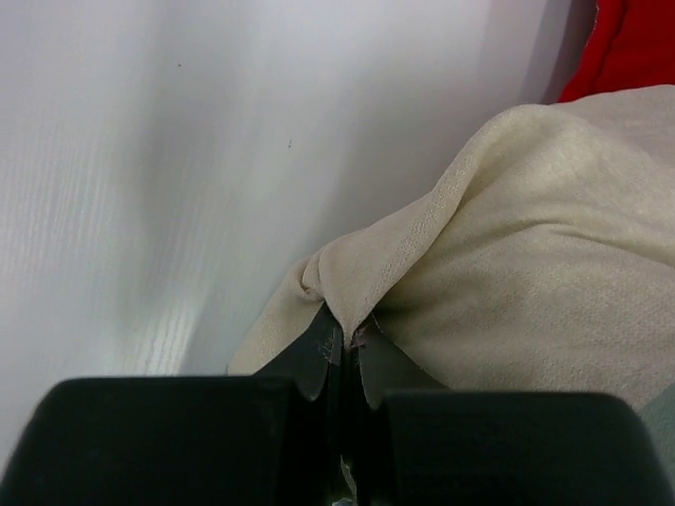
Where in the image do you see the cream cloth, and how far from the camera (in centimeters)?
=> (526, 244), 12.8 centimetres
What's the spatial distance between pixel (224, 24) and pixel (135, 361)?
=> ~22.9 centimetres.
